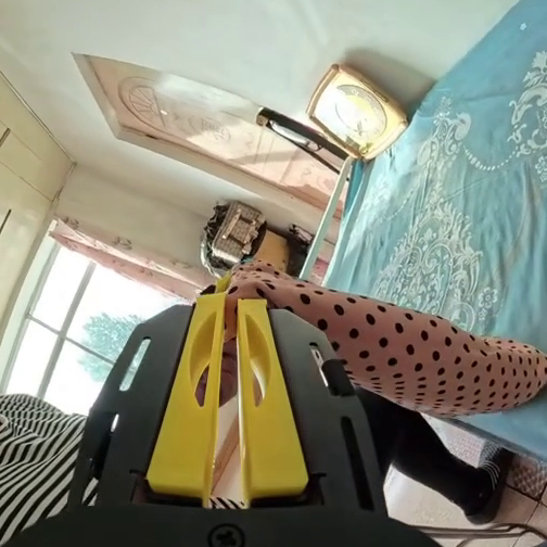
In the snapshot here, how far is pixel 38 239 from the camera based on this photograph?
12.110ft

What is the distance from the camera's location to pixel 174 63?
5.377 ft

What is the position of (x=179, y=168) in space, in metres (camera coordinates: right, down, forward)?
(-0.993, -1.164, 3.120)

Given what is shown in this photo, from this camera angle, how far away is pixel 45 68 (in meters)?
1.850

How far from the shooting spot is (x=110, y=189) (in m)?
3.981

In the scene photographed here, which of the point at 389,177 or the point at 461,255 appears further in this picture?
the point at 389,177

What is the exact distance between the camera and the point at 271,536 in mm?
41

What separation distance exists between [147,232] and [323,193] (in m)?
2.560

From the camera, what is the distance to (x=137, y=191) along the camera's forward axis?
4.047 metres

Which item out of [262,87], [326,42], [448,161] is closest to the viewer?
[448,161]

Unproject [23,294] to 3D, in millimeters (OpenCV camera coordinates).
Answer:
(-3856, 236, 3664)

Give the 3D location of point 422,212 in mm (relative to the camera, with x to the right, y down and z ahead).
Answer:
(503, -211, 960)

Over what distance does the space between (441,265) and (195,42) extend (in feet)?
5.506

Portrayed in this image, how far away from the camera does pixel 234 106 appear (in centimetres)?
203.0

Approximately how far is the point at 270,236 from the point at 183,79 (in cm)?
203.2

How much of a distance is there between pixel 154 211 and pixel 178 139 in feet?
5.034

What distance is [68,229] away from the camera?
12.287 ft

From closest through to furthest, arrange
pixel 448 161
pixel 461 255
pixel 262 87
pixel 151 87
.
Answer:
pixel 461 255 → pixel 448 161 → pixel 262 87 → pixel 151 87

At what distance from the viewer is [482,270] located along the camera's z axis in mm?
584

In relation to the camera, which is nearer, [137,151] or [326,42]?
[326,42]

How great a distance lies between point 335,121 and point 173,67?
1.103 metres

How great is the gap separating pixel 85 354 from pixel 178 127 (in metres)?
3.612

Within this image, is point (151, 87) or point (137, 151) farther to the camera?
point (137, 151)
